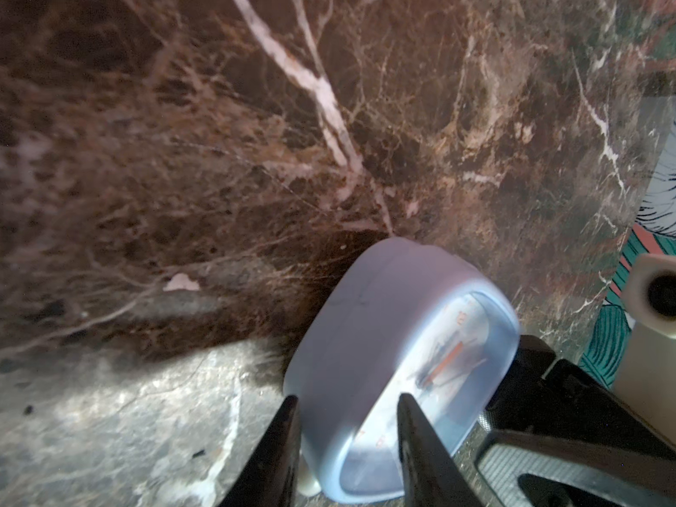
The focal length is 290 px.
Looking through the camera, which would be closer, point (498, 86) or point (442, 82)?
point (442, 82)

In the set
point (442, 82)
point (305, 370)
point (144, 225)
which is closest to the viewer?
point (144, 225)

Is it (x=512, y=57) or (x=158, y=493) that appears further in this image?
(x=512, y=57)

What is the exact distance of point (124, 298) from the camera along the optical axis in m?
0.083

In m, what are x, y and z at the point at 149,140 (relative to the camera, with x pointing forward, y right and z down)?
(0.075, -0.048, -0.027)

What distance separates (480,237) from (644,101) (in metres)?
0.313

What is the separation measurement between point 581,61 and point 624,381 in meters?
0.199

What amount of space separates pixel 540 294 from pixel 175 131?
33.1cm

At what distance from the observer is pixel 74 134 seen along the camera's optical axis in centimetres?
6.7

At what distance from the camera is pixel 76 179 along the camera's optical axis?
69 mm

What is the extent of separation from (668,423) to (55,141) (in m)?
0.255

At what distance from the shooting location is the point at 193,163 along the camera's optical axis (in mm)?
82

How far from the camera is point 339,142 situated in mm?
106

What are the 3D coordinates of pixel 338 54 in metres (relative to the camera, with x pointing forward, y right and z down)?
(0.096, 0.000, -0.063)

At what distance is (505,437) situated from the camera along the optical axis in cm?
10.8

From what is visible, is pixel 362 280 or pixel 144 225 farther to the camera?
pixel 362 280

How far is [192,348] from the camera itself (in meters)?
0.098

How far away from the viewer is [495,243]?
200 millimetres

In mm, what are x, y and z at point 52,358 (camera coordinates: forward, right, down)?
(77, -74, 26)

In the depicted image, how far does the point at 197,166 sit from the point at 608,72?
322 millimetres

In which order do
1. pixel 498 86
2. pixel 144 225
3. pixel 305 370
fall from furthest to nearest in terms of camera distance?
pixel 498 86 → pixel 305 370 → pixel 144 225

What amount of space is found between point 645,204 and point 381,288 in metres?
0.675

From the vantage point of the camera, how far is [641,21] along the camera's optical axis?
0.239 meters
